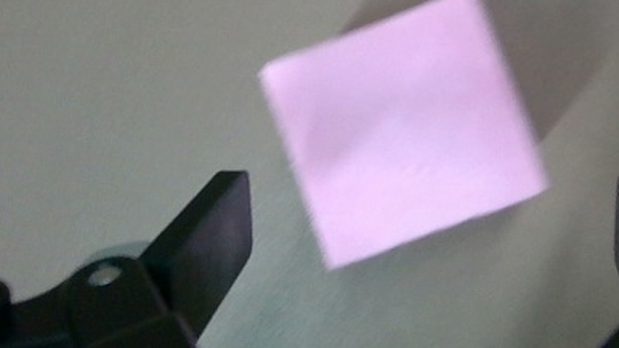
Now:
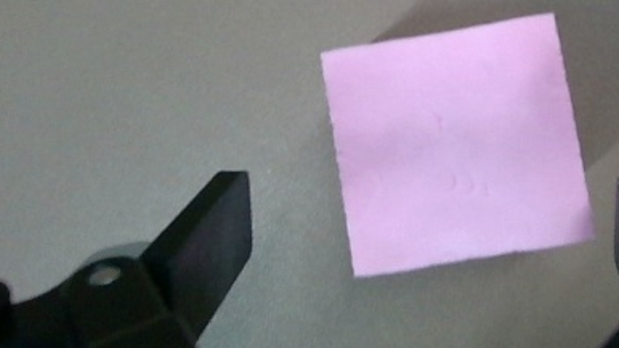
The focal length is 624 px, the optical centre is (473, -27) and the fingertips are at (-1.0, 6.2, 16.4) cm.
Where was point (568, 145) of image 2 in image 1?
[501, 111]
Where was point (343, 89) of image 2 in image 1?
[290, 94]
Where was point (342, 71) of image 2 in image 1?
[286, 78]
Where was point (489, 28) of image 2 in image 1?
[411, 16]
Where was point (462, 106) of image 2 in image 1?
[401, 92]
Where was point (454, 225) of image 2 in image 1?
[412, 204]
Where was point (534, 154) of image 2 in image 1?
[473, 125]
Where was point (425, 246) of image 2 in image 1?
[389, 228]
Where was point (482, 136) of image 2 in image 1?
[424, 117]
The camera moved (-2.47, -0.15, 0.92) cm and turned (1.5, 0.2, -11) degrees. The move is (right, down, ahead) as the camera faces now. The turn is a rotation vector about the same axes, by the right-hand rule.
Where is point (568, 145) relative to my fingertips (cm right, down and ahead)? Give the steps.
Same point in image 1: (501, 111)
Lens distortion: small
Without the rotation = (501, 111) rotated by (-1.5, -0.2, 11) degrees = (470, 131)
Parallax in x = 470 - 568 = -98 px
Pixels from centre = 470 - 473 = -3 px
Depth = (focal length * move right - pixels from centre * move ahead) / parallax = (624 * (-2.47) - (-3) * 0.92) / (-98) = (-1541.28 - (-2.76)) / (-98) = -1538.52 / (-98) = 15.7 cm
Right of the camera = (x - centre x) * depth / focal length = (568 - 473) * 15.7 / 624 = 2.4 cm
Down from the camera = (y - centre y) * depth / focal length = (145 - (-27)) * 15.7 / 624 = 4.3 cm
From the fingertips = (right, down, depth) - fingertips = (2.4, 4.3, 15.7) - (-1.0, 6.2, 16.4) = (3.4, -1.9, -0.7) cm
Between the fingers? no
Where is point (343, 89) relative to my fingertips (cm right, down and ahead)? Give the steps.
Same point in image 1: (290, 94)
Lens distortion: small
Without the rotation = (290, 94) rotated by (-1.5, -0.2, 11) degrees = (265, 73)
Parallax in x = 265 - 343 = -78 px
Pixels from centre = 265 - 473 = -208 px
Depth = (focal length * move right - pixels from centre * move ahead) / parallax = (624 * (-2.47) - (-208) * 0.92) / (-78) = (-1541.28 - (-191.36)) / (-78) = -1349.92 / (-78) = 17.3 cm
Right of the camera = (x - centre x) * depth / focal length = (343 - 473) * 17.3 / 624 = -3.6 cm
Down from the camera = (y - centre y) * depth / focal length = (89 - (-27)) * 17.3 / 624 = 3.2 cm
From the fingertips = (right, down, depth) - fingertips = (-3.6, 3.2, 17.3) - (-1.0, 6.2, 16.4) = (-2.6, -3.0, 0.9) cm
Between the fingers? no
